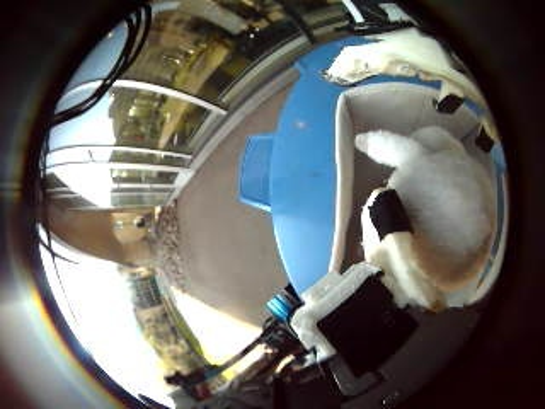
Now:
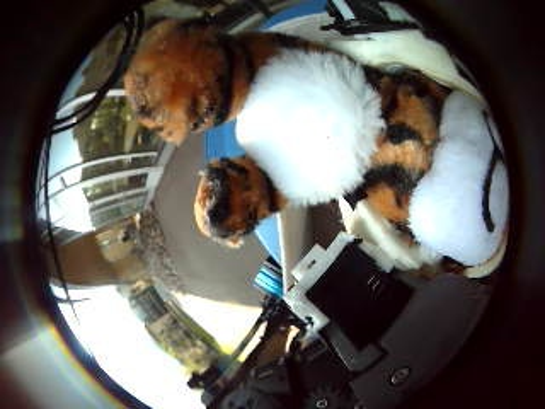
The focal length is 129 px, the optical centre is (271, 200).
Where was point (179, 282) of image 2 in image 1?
[182, 280]
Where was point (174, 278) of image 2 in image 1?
[178, 276]
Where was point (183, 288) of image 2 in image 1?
[183, 288]
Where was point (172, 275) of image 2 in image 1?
[177, 272]
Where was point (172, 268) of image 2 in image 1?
[179, 265]
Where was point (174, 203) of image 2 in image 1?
[197, 206]
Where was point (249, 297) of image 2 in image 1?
[250, 314]
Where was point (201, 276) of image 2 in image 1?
[206, 282]
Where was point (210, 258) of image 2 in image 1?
[220, 266]
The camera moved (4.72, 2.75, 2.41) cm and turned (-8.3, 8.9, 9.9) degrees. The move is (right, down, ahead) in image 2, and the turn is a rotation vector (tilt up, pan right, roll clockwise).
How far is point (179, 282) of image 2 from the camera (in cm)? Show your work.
Match in image 1: (182, 280)
Lens distortion: too large to triangulate
Depth ≈ 401.1 cm
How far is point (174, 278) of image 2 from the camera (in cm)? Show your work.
Match in image 1: (178, 276)
Lens distortion: too large to triangulate
Depth ≈ 391.5 cm
